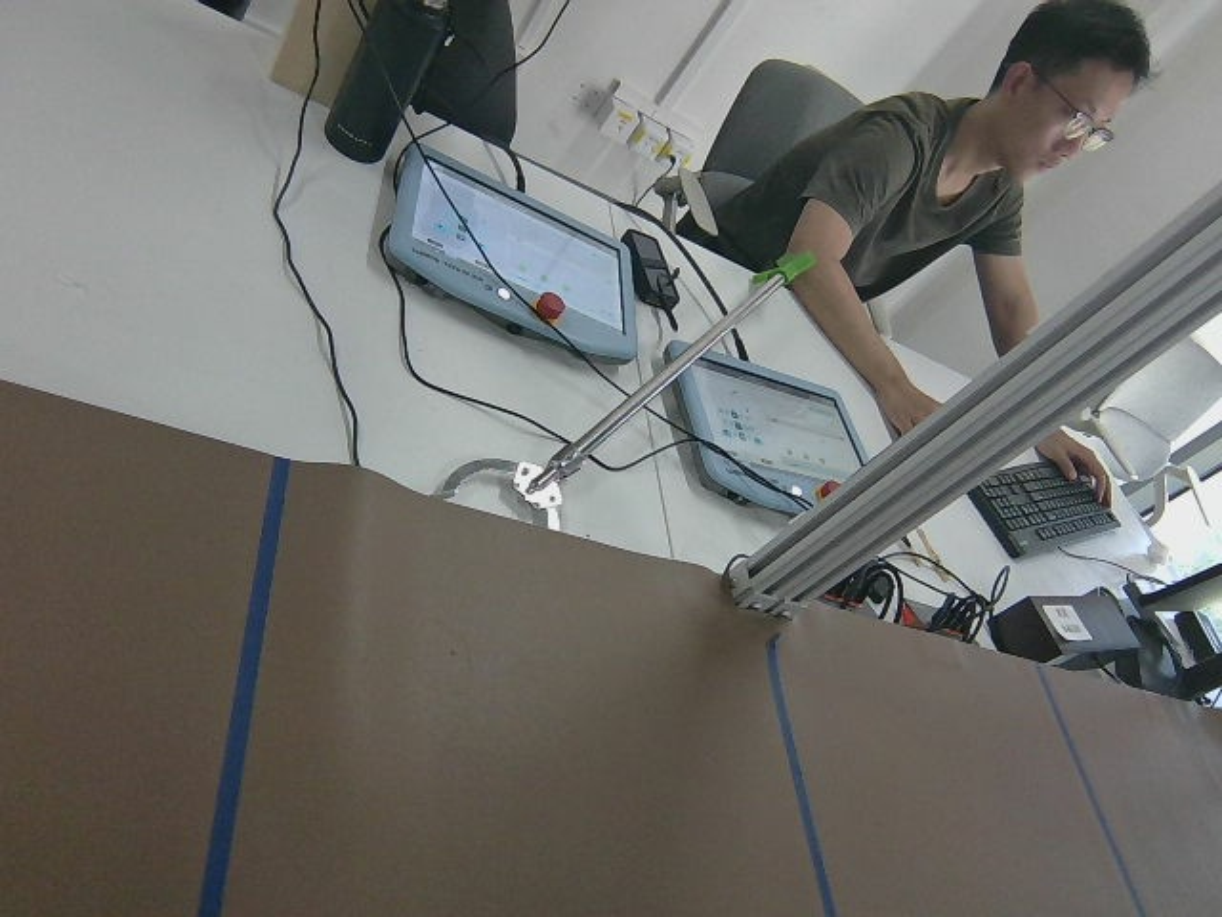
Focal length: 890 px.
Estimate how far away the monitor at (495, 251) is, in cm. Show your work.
Real size ≈ 29.4 cm
Edges: (396, 202), (634, 320)
Size in the image = sqrt((634 - 396)^2 + (320 - 202)^2) = 266 px
Depth = focal length * real size / size in the image = 890 * 29.4 / 266 = 98.4 cm
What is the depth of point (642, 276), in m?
1.146
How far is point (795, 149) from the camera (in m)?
1.654
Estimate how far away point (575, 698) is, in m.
0.584
